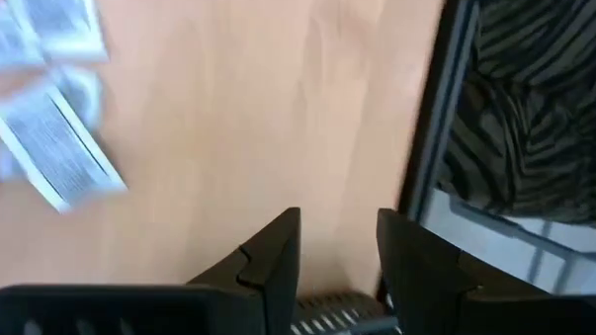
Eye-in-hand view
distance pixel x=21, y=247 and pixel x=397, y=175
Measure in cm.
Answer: 24.8 cm
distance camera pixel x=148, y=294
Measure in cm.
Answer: 3.4 cm
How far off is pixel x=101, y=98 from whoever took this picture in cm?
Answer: 17.4 cm
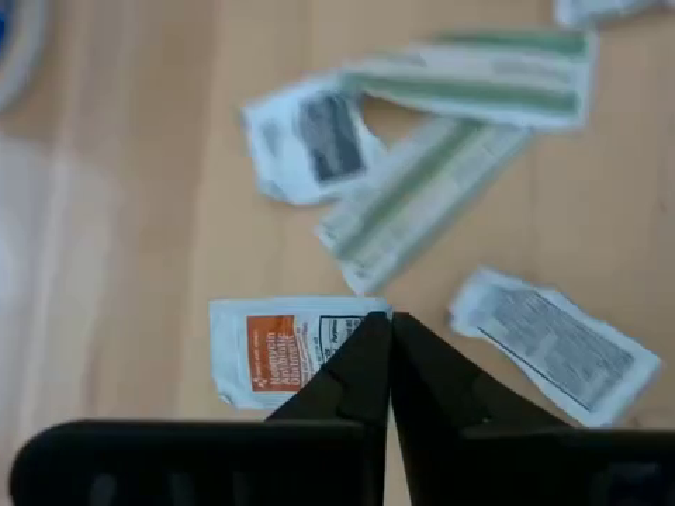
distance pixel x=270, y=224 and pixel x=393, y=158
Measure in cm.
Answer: 5.6 cm
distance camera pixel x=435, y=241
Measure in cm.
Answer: 16.1 cm
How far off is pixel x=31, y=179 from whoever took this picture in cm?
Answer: 24.2 cm
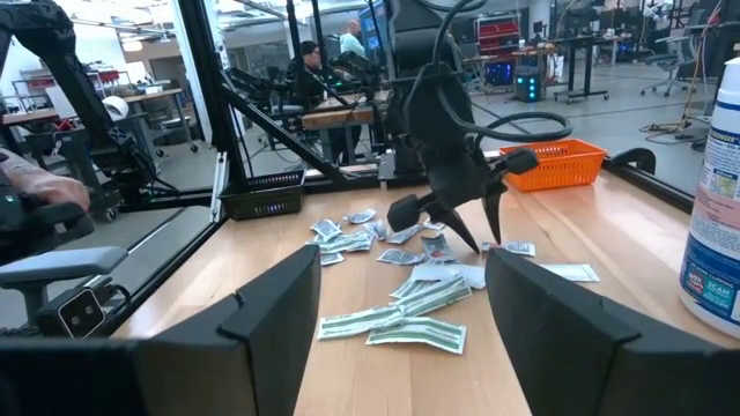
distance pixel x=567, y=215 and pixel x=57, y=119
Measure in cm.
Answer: 363.8 cm
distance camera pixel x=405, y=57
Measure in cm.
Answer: 39.2 cm
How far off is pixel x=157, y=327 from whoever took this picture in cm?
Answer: 40.6 cm
